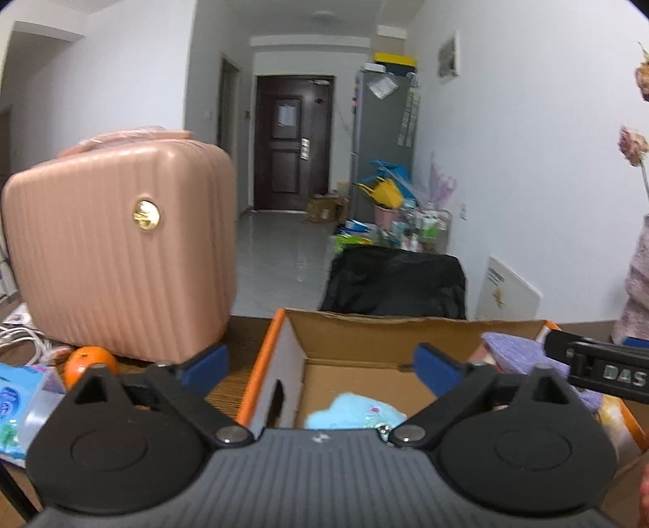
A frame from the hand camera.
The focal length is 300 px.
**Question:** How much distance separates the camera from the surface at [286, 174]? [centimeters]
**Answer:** ~437.5 centimeters

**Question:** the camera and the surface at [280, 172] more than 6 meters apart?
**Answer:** No

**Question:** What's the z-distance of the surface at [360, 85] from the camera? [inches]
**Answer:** ~93.4 inches

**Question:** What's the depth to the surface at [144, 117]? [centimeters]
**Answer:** ~201.5 centimeters

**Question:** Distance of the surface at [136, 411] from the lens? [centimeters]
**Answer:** ~5.9 centimeters

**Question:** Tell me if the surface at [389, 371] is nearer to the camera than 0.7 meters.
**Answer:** Yes

